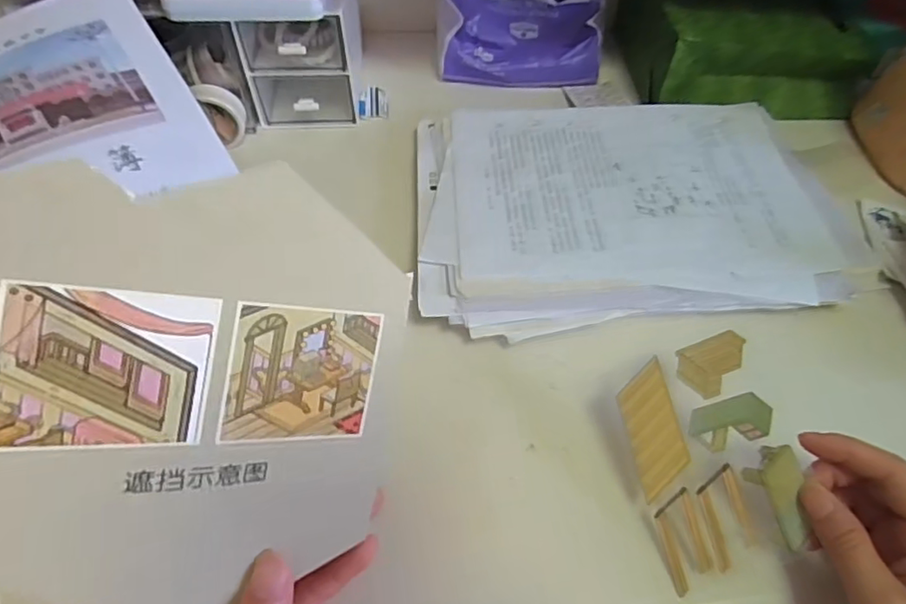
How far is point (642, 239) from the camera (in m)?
0.433
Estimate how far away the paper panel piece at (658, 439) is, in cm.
31.3
